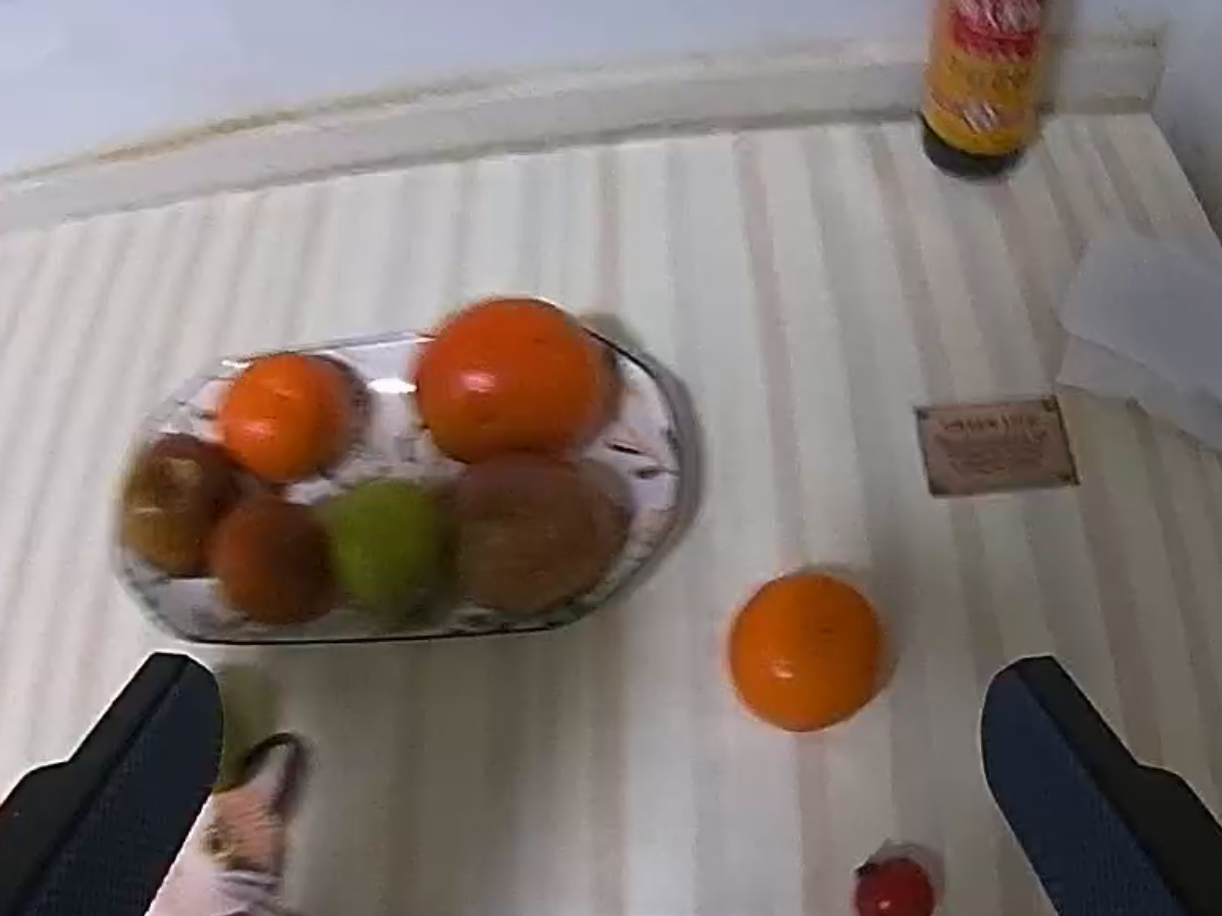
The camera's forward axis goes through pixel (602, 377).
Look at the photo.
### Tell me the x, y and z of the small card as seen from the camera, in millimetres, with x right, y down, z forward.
(186, 25, 435)

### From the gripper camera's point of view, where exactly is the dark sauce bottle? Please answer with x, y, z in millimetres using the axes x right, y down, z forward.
(192, -185, 429)

